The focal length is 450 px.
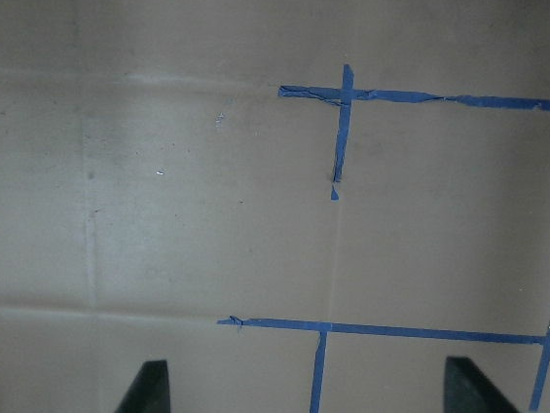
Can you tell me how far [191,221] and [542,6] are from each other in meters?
0.381

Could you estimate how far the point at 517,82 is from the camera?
0.419 meters

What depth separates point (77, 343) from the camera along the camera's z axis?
0.497 meters

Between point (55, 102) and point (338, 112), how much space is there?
270 millimetres

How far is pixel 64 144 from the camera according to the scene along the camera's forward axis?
1.451ft

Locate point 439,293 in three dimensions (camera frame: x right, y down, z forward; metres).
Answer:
(0.171, 0.091, 0.473)

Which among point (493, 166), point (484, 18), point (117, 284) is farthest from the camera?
point (117, 284)

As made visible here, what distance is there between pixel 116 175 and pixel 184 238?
0.301 ft

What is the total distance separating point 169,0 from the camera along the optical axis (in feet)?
1.338

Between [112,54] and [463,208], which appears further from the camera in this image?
[463,208]

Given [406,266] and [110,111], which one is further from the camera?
[406,266]

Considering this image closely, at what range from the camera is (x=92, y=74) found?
42.5cm

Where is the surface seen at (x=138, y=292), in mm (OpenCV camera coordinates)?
(-145, 92, 480)

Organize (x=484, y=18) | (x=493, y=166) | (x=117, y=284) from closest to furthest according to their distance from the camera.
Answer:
1. (x=484, y=18)
2. (x=493, y=166)
3. (x=117, y=284)

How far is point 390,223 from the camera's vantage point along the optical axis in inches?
17.92

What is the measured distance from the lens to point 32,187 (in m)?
0.454

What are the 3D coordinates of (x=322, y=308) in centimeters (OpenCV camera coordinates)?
(5.0, 10.8, 48.0)

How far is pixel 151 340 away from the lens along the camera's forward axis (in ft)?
1.622

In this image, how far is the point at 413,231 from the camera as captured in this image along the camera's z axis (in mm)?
456

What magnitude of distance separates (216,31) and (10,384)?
45.1 centimetres

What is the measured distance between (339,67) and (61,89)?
0.864 feet

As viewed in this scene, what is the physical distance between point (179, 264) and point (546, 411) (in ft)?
1.434

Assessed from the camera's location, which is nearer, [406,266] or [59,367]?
[406,266]
